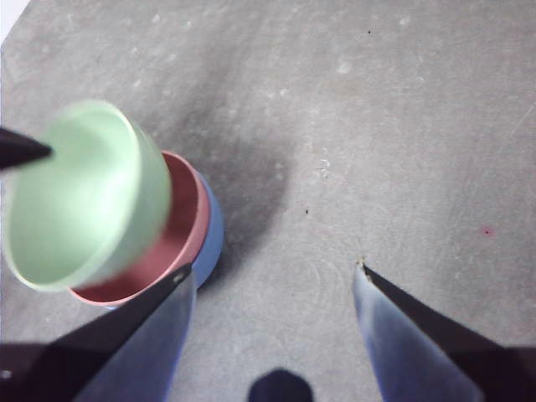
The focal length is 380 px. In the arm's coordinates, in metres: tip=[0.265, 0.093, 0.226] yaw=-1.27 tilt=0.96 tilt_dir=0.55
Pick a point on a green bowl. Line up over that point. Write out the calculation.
Green bowl: pixel (79, 193)
Going straight down, the gripper lands at: (356, 361)
Error right in the picture ≈ -0.212 m
Error up in the picture ≈ 0.129 m
Picture right, in the arm's axes = (cos(yaw), sin(yaw)) = (cos(-1.27), sin(-1.27)) = (0.296, -0.955)
Picture up, in the arm's axes = (-sin(yaw), cos(yaw)) = (0.955, 0.296)
Move = error right × picture right + error up × picture up = -0.212 × (0.296, -0.955) + 0.129 × (0.955, 0.296) = (0.060, 0.241) m
New position = tip + move = (0.265, 0.093) + (0.060, 0.241) = (0.325, 0.334) m
Length of the move = √(0.060² + 0.241²) = 0.248 m
Lined up already (within 0.02 m)? 0.248 ≥ 0.02, so no
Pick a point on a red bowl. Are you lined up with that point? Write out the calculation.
Red bowl: pixel (181, 225)
Going straight down, the gripper lands at: (356, 361)
Error right in the picture ≈ -0.125 m
Error up in the picture ≈ 0.100 m
Picture right, in the arm's axes = (cos(yaw), sin(yaw)) = (cos(-1.27), sin(-1.27)) = (0.296, -0.955)
Picture up, in the arm's axes = (-sin(yaw), cos(yaw)) = (0.955, 0.296)
Move = error right × picture right + error up × picture up = -0.125 × (0.296, -0.955) + 0.100 × (0.955, 0.296) = (0.059, 0.149) m
New position = tip + move = (0.265, 0.093) + (0.059, 0.149) = (0.324, 0.242) m
Length of the move = √(0.059² + 0.149²) = 0.160 m
Lined up (within 0.02 m)? 0.160 ≥ 0.02, so no
